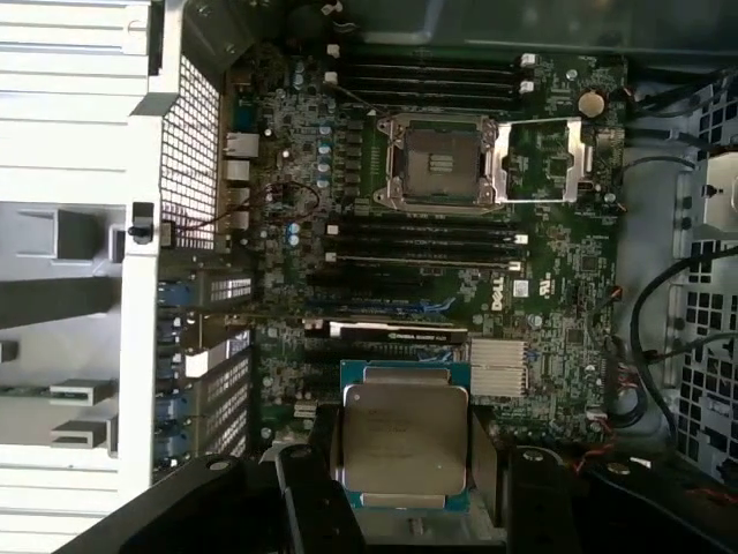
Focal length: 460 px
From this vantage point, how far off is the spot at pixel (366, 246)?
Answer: 356 mm
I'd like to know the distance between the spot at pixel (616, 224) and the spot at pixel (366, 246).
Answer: 200 mm
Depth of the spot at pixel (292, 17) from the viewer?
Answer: 322 mm
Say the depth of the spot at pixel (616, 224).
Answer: 361 mm
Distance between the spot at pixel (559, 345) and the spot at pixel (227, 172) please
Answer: 289 mm
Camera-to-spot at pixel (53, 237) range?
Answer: 343 mm
